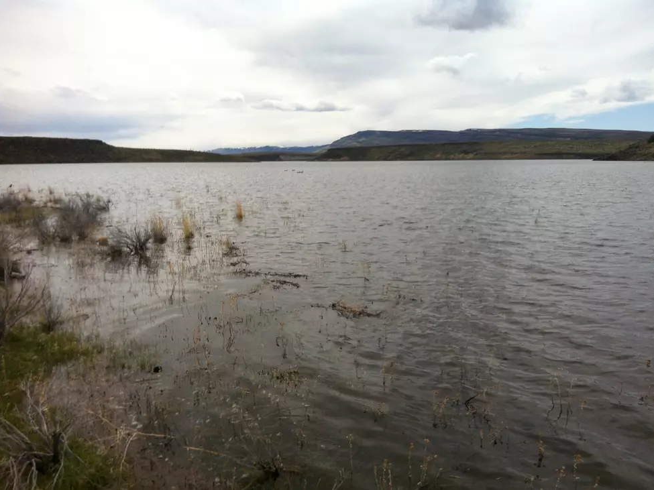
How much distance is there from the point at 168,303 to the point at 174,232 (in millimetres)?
11712

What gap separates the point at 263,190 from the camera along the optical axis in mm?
47320

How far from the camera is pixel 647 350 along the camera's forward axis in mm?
8237

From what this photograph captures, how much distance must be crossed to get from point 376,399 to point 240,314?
4823 mm

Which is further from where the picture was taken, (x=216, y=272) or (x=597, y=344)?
(x=216, y=272)

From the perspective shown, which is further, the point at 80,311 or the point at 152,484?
the point at 80,311

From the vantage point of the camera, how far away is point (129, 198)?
3817 centimetres

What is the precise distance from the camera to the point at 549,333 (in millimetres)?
9097

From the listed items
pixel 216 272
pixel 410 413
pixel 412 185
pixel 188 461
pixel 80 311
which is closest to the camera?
pixel 188 461

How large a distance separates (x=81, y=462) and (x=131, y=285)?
8.77m

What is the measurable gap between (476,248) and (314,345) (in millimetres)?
11009

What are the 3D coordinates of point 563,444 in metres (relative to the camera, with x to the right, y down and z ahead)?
(3.25, 2.75, 5.65)

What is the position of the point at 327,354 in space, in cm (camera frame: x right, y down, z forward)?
(0, 222, 828)

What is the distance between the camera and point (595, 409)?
6.40 m

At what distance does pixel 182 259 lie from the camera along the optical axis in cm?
1610

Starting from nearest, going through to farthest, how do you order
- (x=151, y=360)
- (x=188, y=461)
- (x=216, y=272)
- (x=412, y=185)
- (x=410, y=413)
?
(x=188, y=461), (x=410, y=413), (x=151, y=360), (x=216, y=272), (x=412, y=185)

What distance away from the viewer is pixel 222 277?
13.8 meters

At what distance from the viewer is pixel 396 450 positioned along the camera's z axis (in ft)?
18.2

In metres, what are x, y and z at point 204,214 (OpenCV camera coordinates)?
(-8.54, -2.15, 28.73)

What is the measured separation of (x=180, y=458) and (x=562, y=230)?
20.7m

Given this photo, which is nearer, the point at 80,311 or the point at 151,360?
the point at 151,360

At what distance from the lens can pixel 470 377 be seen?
738 cm

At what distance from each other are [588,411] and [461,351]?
8.00ft
